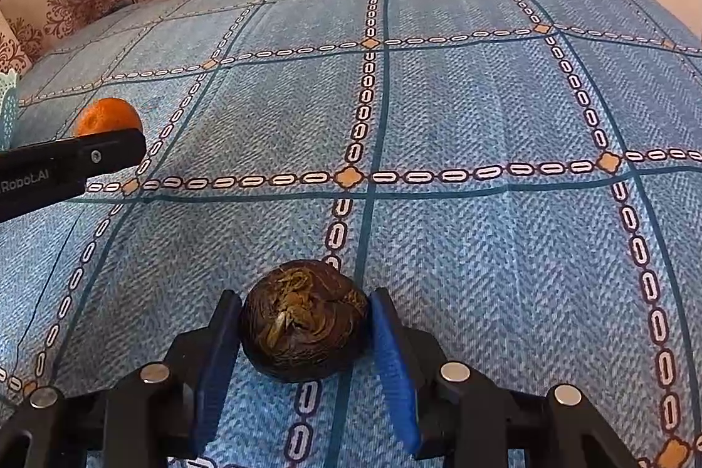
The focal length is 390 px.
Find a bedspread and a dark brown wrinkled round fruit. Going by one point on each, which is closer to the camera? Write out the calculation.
Bedspread: pixel (496, 226), depth ≈ 13.9 cm
Dark brown wrinkled round fruit: pixel (303, 326), depth ≈ 10.7 cm
Depths: 10.7 < 13.9
Answer: dark brown wrinkled round fruit
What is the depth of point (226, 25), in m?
0.336
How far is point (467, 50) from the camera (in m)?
0.226
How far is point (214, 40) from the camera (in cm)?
31.9
